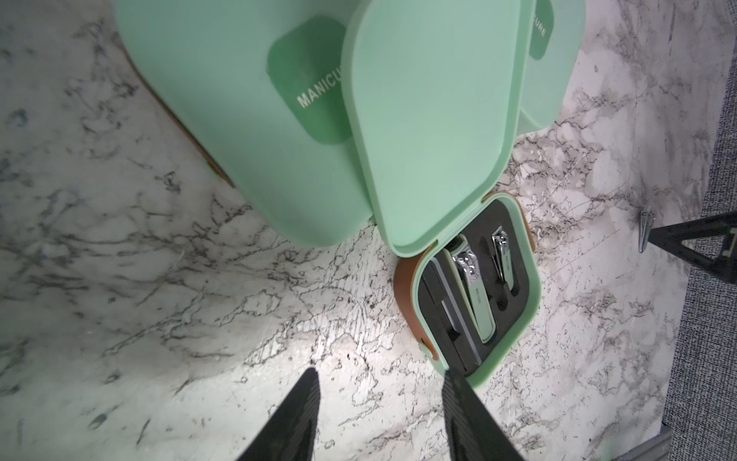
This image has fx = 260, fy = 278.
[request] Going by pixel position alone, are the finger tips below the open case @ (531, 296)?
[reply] yes
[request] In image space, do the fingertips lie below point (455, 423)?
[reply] no
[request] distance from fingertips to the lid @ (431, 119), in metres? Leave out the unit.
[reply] 0.100
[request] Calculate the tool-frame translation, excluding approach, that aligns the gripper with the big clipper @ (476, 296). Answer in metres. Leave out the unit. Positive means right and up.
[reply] +0.068, -0.025
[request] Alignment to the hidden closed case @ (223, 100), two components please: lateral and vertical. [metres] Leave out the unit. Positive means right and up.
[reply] -0.051, +0.087
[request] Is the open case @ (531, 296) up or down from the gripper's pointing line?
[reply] down
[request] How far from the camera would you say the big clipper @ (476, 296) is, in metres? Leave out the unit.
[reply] 0.173
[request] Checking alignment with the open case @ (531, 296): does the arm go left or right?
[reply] right
